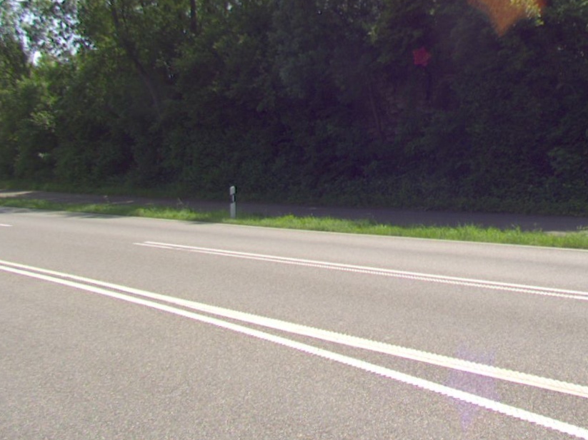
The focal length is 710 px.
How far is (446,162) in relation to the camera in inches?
987

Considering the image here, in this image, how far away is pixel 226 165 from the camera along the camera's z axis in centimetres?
3514

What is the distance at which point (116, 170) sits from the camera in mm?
46596

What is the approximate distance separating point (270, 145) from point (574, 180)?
15.2 m

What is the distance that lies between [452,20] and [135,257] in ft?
45.3

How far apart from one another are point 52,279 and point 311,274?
3.59 meters

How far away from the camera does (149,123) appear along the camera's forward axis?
41.8 m

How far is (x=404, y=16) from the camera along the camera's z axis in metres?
22.3

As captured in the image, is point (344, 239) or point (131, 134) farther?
point (131, 134)

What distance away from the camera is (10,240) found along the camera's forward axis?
702 inches

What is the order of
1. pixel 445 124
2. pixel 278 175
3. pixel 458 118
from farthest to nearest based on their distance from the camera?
pixel 278 175
pixel 445 124
pixel 458 118

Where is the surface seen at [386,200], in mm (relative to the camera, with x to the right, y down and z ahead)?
(3401, -687, 25806)

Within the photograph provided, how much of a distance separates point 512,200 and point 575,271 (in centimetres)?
1265

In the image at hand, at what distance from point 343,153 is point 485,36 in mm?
9937

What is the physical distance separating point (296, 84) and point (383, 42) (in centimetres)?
567

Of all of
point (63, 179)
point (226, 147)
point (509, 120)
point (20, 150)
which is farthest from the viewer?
point (20, 150)

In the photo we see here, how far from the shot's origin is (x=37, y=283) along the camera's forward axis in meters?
10.6

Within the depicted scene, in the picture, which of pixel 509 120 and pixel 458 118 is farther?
pixel 458 118

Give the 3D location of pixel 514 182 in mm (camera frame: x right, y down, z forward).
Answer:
(7078, -1162, 22226)

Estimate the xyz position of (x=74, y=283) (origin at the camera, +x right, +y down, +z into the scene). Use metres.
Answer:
(-2.82, 0.78, 10.03)

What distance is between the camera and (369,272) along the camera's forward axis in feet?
34.1

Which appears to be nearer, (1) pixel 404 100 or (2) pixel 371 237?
(2) pixel 371 237

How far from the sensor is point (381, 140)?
1138 inches
